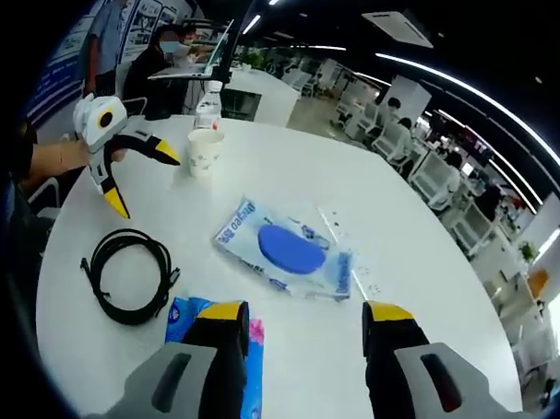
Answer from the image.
Check if the spot at pixel (327, 73) is closer to camera than the spot at pixel (294, 292). Reply YES or NO.
NO.

Estimate the distance from the camera to the spot at pixel (420, 304). Answer in centimetres. Round it. Number only.
29

How far off is the spot at pixel (142, 224) from whoever took this picture in centimetres? Round it. Number only.
26

I need to know: is the spot at pixel (319, 145) nearer the camera than the spot at pixel (276, 276) is? Reply YES or NO.
NO.

camera to the spot at pixel (156, 250) distance pls
Answer in centimetres. Round it. Number only.
22

Report the point-to-point distance between the spot at pixel (142, 224) and the spot at pixel (294, 292). Answer in centimetres. Round it. Number only.
26

So how far is the spot at pixel (420, 304) from the spot at pixel (327, 73) in centimetres? Round it. Number only.
579

